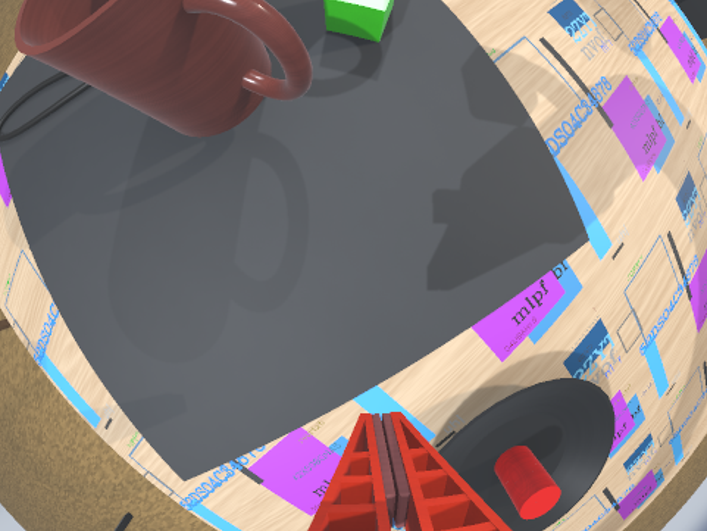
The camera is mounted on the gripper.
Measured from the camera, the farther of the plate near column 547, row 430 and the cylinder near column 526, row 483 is the plate.
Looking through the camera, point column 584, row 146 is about 0.165m away.
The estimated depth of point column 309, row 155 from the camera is 0.162m.
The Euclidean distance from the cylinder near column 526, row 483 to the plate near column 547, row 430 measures 0.050m.
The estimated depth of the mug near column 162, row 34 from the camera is 0.069m.
